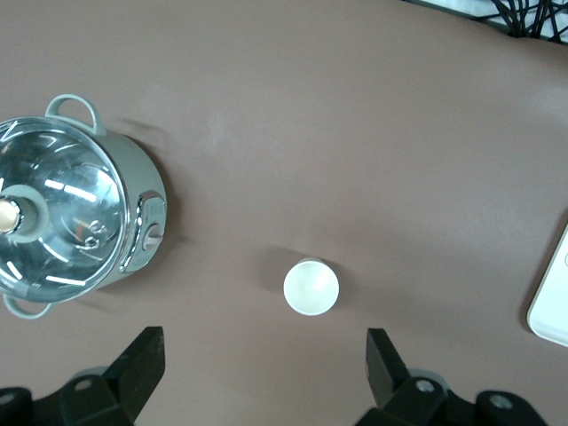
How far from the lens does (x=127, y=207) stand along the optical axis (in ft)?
1.42

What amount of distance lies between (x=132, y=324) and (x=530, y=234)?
26.39 inches

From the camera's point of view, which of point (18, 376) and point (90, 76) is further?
point (18, 376)

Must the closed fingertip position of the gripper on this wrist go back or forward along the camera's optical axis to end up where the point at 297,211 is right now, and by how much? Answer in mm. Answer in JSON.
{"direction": "forward", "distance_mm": 392}

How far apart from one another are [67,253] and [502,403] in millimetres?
572

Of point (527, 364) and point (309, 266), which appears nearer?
point (309, 266)

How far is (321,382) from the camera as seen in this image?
22.82 inches

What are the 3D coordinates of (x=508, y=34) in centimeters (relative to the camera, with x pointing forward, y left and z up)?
(51.6, -33.5, 27.6)

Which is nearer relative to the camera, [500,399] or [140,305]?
[500,399]

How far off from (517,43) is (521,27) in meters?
0.03

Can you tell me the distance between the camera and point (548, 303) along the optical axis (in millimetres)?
536

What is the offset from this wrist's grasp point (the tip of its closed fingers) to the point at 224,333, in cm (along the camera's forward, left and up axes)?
(41.8, 9.5, -13.5)

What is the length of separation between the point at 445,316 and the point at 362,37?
46.2 cm

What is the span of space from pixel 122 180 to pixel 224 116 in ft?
0.64

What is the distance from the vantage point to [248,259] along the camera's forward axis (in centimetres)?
56.9

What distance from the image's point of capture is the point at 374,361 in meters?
0.14

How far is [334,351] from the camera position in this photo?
574 mm

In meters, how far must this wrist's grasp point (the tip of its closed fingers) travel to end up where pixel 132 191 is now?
0.35

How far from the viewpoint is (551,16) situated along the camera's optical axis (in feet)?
1.67

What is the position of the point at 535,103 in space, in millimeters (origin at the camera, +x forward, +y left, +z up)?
(519, -379, 173)

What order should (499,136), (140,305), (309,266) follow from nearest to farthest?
(309,266) < (499,136) < (140,305)

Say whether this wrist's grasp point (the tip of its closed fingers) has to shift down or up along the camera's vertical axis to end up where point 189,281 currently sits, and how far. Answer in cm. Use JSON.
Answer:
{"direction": "down", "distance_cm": 4.7}

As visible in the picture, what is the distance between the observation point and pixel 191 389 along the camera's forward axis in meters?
0.59

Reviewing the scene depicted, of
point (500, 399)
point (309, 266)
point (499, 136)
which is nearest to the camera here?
point (500, 399)

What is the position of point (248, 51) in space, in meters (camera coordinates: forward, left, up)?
(0.538, 0.061, 0.261)

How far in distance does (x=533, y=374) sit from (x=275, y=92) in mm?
618

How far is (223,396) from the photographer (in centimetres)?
59.3
